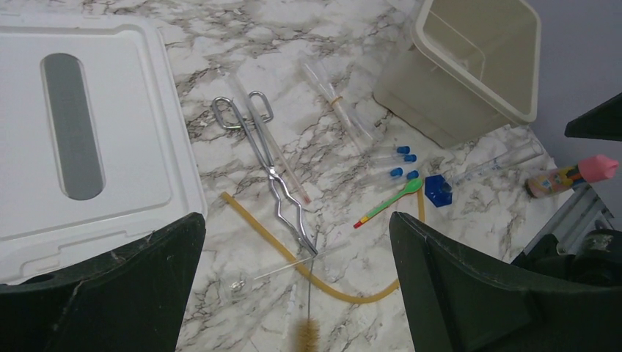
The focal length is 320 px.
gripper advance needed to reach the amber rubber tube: 6 cm
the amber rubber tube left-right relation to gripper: right
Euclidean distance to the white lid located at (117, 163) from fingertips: 27 cm
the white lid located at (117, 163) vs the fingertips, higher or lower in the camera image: higher
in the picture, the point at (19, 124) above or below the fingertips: above
